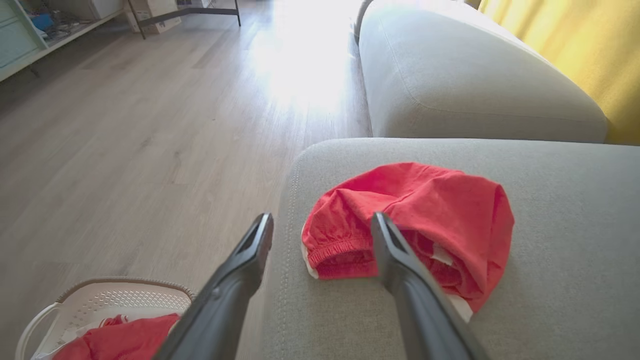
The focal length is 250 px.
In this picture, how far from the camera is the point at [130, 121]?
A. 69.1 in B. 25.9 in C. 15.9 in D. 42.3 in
D.
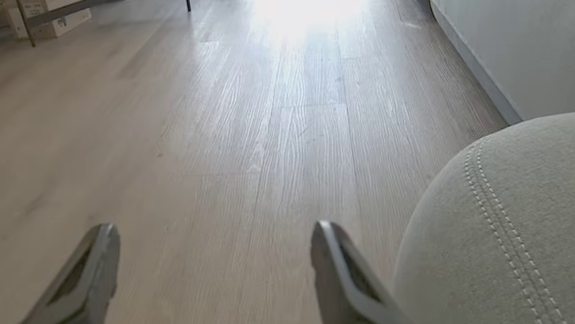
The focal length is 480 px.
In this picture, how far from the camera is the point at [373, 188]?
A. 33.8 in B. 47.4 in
A.
